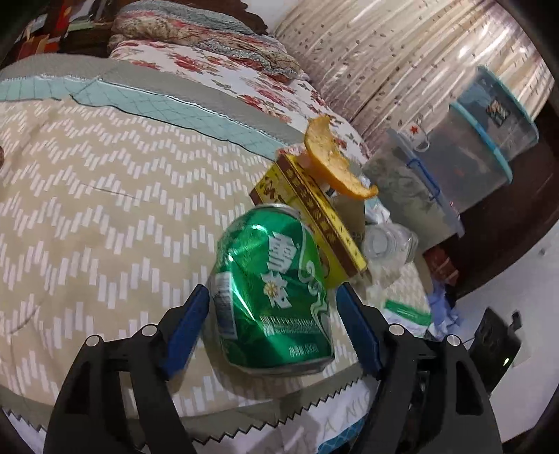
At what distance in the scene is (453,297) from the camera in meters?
0.883

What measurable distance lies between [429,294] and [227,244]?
64.2 centimetres

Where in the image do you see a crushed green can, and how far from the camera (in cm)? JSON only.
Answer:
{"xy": [273, 297], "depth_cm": 9.7}

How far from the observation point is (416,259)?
0.606 meters

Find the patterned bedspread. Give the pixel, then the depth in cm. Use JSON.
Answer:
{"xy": [104, 209], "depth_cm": 11.7}

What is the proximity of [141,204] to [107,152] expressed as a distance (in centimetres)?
6.9

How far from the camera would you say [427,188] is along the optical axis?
0.583 meters

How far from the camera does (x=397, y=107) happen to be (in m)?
1.085

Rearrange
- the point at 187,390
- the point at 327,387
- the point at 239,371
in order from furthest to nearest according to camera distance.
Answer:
the point at 327,387 > the point at 239,371 > the point at 187,390

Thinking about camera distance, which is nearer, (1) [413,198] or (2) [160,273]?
(2) [160,273]

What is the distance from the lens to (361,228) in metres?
0.216

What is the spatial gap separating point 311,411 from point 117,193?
22.9cm

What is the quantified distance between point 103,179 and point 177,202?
69 millimetres

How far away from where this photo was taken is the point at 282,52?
119.7 cm

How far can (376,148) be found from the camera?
4.203ft

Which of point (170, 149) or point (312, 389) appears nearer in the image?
point (312, 389)

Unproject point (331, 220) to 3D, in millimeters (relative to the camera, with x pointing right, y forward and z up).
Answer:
(47, 169, 11)

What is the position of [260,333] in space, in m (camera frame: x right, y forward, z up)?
(-0.006, 0.087, -0.043)

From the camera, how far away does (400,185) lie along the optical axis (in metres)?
0.660
